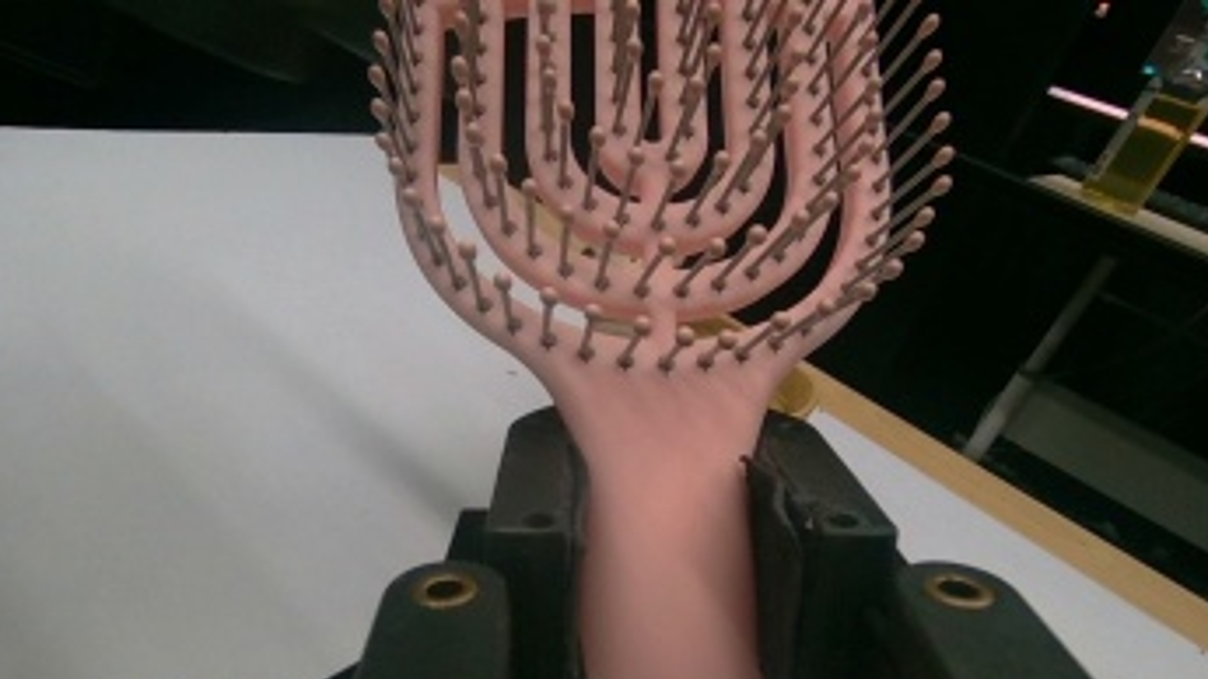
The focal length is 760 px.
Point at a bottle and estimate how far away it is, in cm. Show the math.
Pixel: (1178, 99)
Endpoints: (1142, 91), (1194, 127)
Size in the image = √((1194 − 1142)² + (127 − 91)²) = 63 px
Physical size ≈ 7.9 cm
Depth = focal length × physical size / size in the image = 760 × 7.9 / 63 = 95.3 cm
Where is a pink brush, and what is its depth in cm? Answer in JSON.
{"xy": [646, 236], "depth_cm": 8.9}
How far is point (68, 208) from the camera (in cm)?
35.8
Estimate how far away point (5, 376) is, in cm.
25.4
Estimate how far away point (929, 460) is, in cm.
44.3
